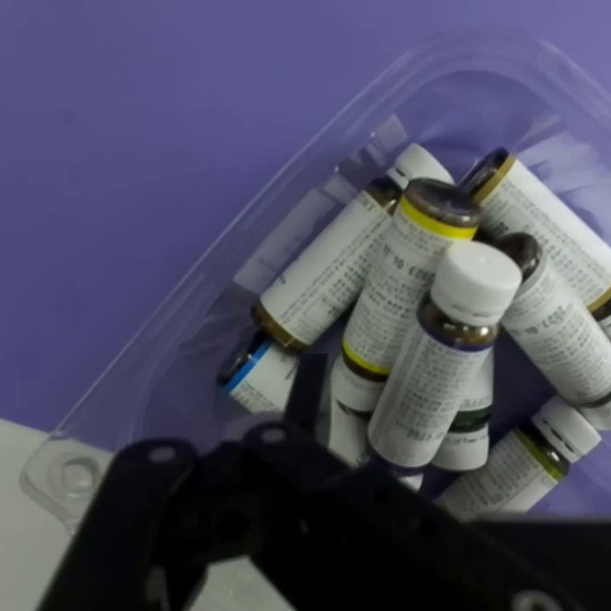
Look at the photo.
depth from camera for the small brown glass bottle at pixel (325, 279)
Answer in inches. roughly 7.8 inches
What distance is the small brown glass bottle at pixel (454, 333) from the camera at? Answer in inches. roughly 6.7 inches
